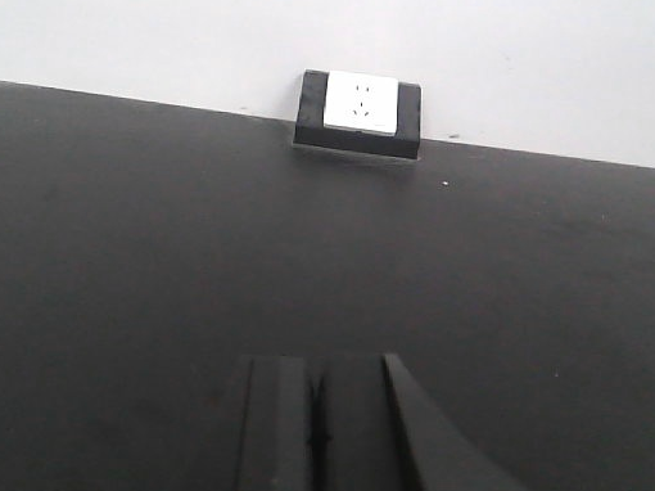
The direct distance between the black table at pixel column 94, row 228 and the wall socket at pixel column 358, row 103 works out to 15 inches.
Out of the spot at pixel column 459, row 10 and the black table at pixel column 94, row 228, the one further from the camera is the spot at pixel column 459, row 10.
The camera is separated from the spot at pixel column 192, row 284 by 18 inches.
